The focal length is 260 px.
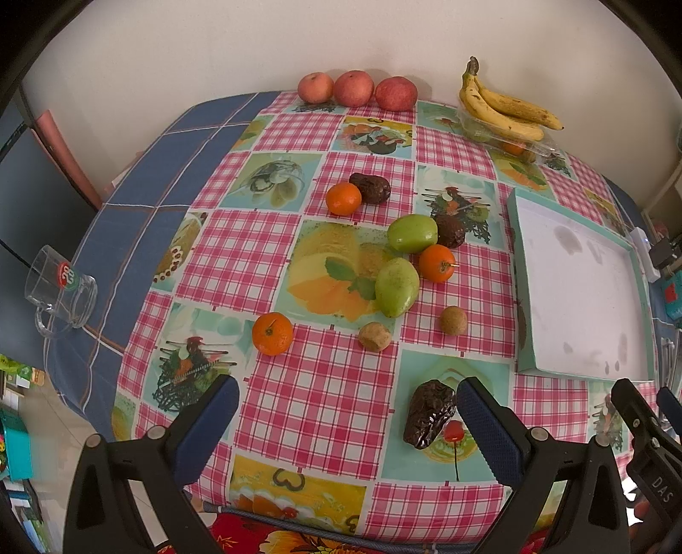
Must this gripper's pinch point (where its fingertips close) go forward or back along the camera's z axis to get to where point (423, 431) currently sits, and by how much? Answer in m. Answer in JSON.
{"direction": "forward", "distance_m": 0.042}

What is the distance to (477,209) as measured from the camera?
0.944ft

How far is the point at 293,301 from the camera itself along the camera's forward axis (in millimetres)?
244

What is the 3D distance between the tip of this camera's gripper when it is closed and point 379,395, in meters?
0.093

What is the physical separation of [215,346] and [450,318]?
21.7 cm

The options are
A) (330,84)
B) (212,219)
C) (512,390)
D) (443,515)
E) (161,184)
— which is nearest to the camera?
(443,515)

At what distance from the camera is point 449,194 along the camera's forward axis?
0.973 feet

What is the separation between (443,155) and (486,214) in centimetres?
11.5

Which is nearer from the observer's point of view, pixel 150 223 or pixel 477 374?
pixel 477 374

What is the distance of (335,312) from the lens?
23.9 centimetres

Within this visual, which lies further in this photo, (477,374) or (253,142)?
(253,142)

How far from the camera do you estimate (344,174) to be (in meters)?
0.311

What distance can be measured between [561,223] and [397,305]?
1.001 feet

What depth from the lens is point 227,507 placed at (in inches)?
6.18

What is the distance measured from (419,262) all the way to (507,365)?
0.442 ft

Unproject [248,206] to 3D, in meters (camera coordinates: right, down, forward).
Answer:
(-0.120, -0.115, 0.293)

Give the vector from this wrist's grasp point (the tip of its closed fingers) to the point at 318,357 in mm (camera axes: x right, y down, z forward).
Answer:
(-23, 15, 92)

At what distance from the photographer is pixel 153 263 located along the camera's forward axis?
269mm

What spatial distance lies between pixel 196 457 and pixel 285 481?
0.480 ft

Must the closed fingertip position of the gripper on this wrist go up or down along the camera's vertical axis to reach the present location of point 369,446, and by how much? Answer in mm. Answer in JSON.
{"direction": "down", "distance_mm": 84}

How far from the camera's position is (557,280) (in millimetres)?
243

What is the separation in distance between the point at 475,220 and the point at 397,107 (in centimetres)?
27.3

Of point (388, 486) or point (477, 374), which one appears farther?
point (477, 374)

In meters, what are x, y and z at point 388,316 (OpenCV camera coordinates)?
(0.036, 0.014, 0.219)

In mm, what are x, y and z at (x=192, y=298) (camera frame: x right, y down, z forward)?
(-164, -1, 247)

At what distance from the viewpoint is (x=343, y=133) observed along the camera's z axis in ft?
1.128

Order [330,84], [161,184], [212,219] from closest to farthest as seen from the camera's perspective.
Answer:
[212,219]
[161,184]
[330,84]
